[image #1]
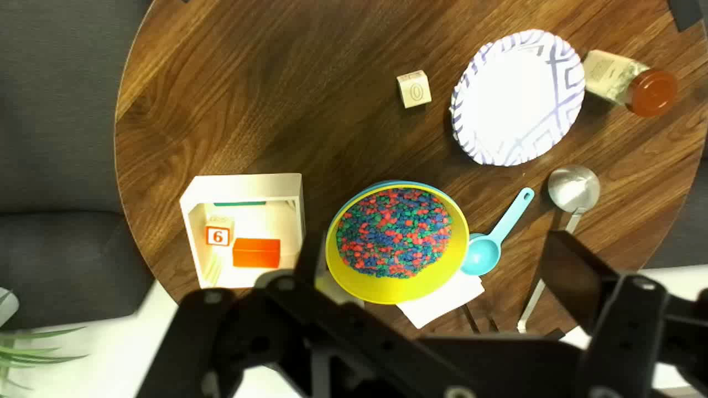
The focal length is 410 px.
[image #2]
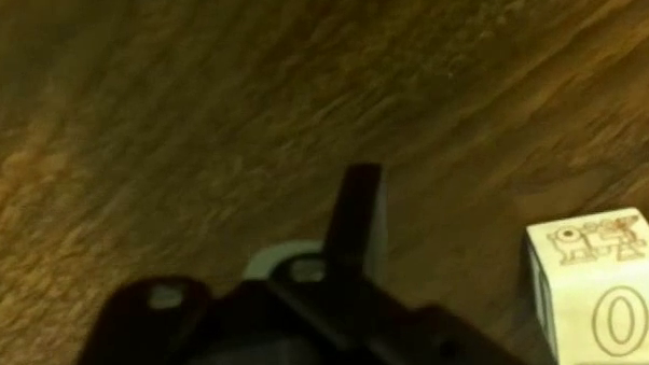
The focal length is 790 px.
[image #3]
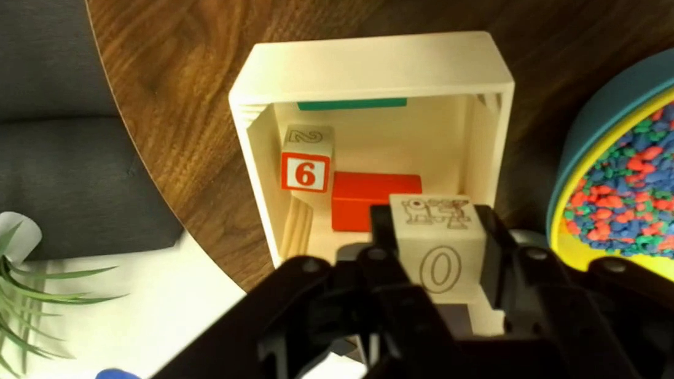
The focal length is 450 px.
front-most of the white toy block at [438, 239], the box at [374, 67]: The white toy block
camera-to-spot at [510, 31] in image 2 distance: 186 mm
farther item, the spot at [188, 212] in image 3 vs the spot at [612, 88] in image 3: The spot at [188, 212] in image 3
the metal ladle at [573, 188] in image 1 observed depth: 515 mm
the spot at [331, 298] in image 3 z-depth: 117 mm
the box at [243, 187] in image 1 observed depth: 484 mm
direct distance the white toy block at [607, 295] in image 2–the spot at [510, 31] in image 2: 67 mm
